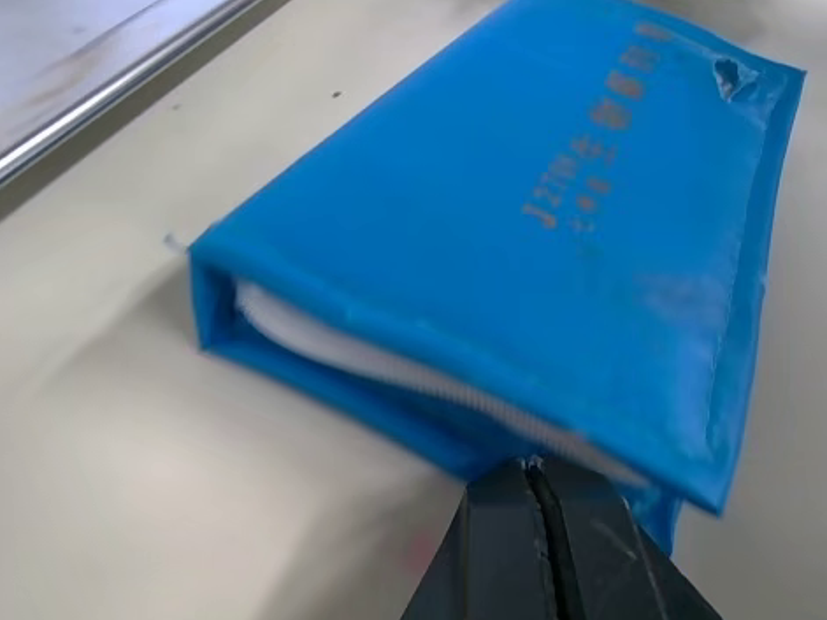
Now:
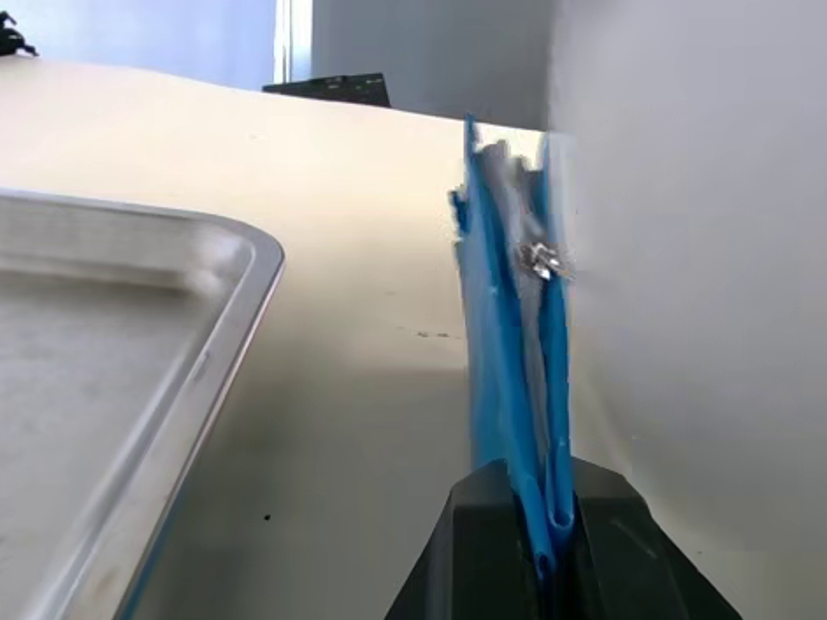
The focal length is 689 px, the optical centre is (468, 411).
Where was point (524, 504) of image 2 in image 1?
on the gripper
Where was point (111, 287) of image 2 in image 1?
out of view
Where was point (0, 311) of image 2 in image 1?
out of view
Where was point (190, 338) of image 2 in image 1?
out of view
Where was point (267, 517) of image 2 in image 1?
[336, 96]
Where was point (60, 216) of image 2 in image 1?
out of view
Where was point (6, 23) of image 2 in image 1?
out of view
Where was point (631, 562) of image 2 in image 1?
on the gripper
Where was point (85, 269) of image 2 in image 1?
out of view
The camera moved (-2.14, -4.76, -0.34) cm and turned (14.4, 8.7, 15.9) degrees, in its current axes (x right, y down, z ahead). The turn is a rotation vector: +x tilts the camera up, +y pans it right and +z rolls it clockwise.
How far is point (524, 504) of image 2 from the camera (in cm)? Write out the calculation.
Match in image 1: it moves with the camera, so can't triangulate
Depth ≈ 7.5 cm
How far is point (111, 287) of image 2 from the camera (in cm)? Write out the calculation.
Match in image 1: out of view, so can't triangulate
Depth ≈ 27.9 cm
